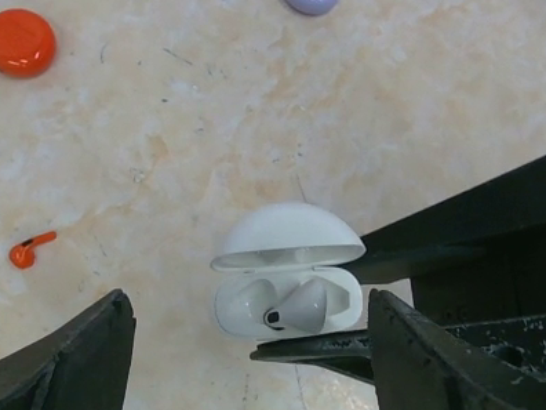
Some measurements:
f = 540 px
[request] What is the depth value of the spot at x=400, y=21?
(a) 1185 millimetres
(b) 1868 millimetres
(c) 752 millimetres
(d) 477 millimetres
[reply] d
[request] Is it the spot at x=58, y=153 or the spot at x=273, y=50 that's farther from the camera?
(a) the spot at x=58, y=153
(b) the spot at x=273, y=50
[reply] b
[request] Need the farther of the spot at x=527, y=333 and the spot at x=407, y=167 from the camera.
(a) the spot at x=407, y=167
(b) the spot at x=527, y=333
[reply] a
